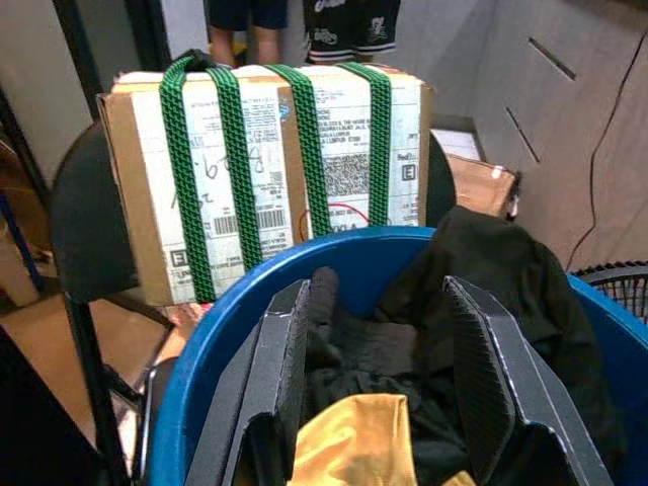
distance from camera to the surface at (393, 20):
106 centimeters.
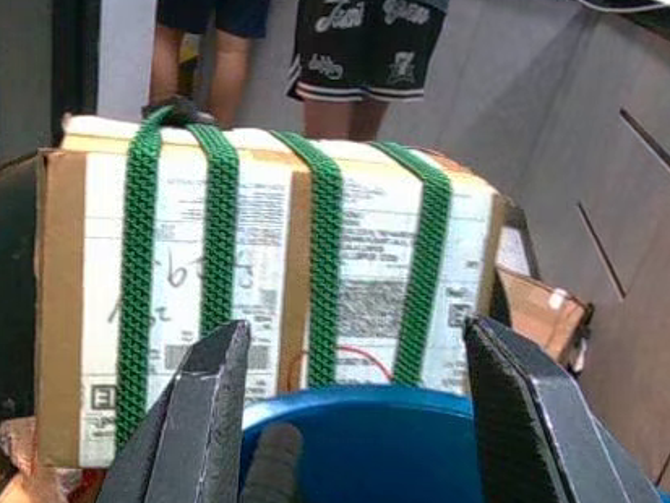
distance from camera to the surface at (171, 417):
8 centimeters.
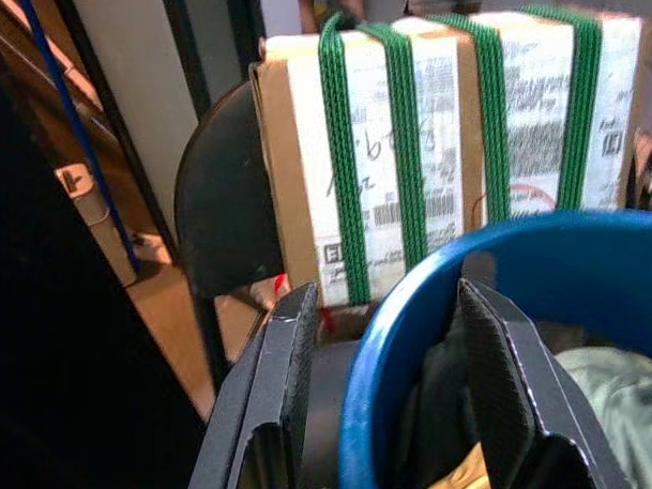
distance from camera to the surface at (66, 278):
22 centimeters.
